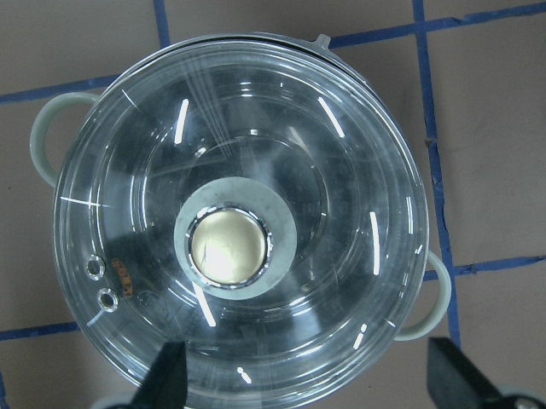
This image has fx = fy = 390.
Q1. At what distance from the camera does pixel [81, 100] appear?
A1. 0.270 metres.

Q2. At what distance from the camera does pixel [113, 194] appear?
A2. 0.270 metres.

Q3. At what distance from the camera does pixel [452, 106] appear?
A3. 0.377 metres.

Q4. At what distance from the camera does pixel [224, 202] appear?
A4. 0.202 metres.

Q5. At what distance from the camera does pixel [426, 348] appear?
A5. 0.404 metres.

